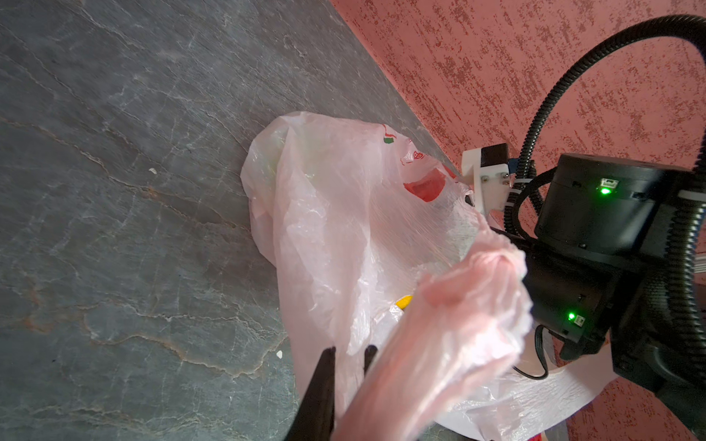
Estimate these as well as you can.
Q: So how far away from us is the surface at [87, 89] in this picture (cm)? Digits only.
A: 20.2
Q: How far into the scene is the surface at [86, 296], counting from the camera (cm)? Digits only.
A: 16.7
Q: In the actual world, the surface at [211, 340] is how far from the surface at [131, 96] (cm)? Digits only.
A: 21.2
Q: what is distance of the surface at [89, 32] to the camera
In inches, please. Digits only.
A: 8.5
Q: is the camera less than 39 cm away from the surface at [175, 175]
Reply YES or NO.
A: YES
